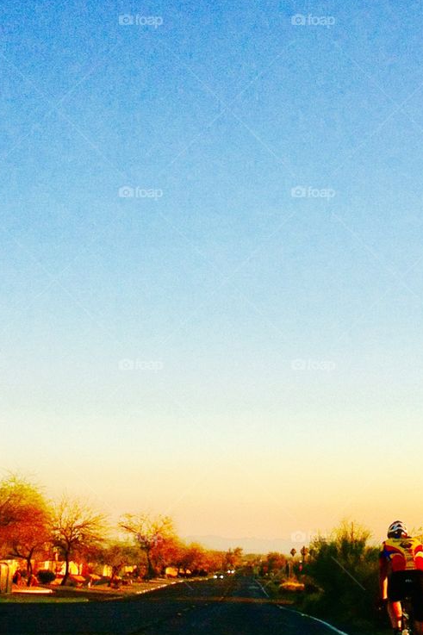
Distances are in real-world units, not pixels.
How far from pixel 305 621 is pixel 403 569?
2603 cm

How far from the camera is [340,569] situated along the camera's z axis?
53.3 metres

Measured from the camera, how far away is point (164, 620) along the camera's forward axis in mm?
33030

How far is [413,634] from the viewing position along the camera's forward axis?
12870mm

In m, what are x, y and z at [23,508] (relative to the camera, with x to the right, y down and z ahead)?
(-12.58, 12.86, 74.27)

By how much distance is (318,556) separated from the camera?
58054mm

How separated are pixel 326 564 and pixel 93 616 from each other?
23.7 meters

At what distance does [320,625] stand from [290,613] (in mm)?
13836

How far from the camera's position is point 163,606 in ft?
153

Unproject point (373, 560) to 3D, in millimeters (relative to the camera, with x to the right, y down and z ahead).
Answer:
(7942, 11926, 53657)

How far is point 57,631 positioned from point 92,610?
601 inches

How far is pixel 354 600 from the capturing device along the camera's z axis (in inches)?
1785

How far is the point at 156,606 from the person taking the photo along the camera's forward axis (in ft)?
157

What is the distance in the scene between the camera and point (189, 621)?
3319 cm

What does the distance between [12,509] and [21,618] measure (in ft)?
141

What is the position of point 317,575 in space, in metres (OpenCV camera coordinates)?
(5.46, 13.32, 56.44)

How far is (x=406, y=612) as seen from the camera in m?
13.5
